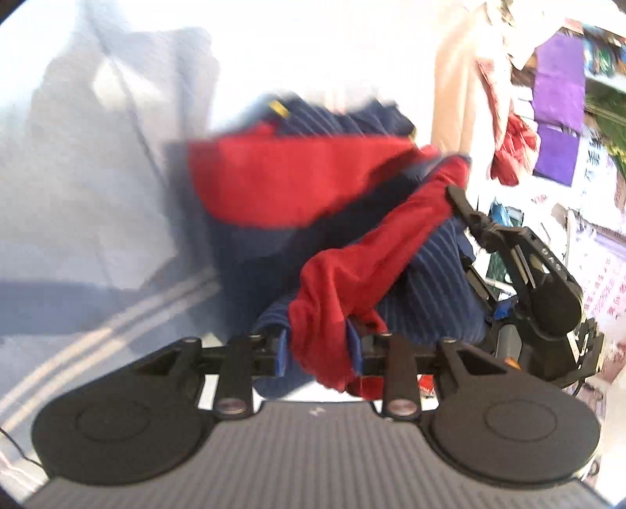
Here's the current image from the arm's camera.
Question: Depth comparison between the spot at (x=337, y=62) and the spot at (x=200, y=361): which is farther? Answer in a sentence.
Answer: The spot at (x=337, y=62) is farther.

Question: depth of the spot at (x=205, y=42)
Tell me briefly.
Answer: Depth: 143 mm.

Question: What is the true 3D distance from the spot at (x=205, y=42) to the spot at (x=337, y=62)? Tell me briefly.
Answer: Straight line: 136 mm.

